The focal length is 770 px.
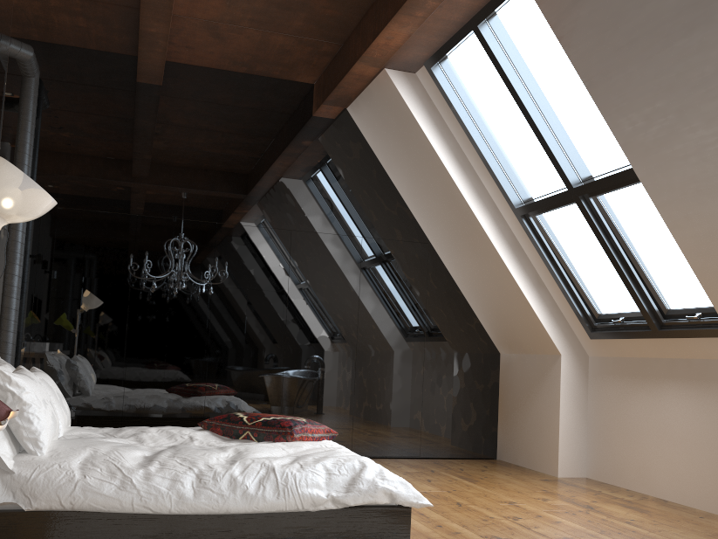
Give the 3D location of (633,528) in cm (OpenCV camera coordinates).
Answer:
(157, 148, 435)

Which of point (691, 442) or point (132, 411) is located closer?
point (691, 442)

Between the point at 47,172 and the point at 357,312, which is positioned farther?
the point at 357,312

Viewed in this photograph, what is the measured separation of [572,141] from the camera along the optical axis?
5.14 m

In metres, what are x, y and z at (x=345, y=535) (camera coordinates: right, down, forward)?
(-0.06, 1.23, 3.57)

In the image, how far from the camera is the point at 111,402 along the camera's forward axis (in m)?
6.36

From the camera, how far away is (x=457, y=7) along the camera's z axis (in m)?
5.04

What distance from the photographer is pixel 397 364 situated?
7105 millimetres

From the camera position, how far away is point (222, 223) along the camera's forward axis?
676 centimetres

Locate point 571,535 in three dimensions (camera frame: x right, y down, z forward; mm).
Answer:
(1150, 1433, 4125)

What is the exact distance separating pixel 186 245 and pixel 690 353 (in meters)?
4.08

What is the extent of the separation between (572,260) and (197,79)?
355cm

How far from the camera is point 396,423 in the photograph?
23.1 feet

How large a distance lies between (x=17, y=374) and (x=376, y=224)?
4169 millimetres

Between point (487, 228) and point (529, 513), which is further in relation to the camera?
point (487, 228)

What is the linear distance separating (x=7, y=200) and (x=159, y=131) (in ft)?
13.0

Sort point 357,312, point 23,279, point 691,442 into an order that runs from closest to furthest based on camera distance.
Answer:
point 691,442
point 23,279
point 357,312

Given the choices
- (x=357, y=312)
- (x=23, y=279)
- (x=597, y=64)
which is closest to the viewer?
(x=597, y=64)

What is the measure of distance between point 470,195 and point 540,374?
1.70m

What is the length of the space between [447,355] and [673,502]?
2.51m

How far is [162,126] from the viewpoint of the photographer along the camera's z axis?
670 centimetres

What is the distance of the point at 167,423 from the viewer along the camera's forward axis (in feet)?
21.2

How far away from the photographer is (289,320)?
6853mm
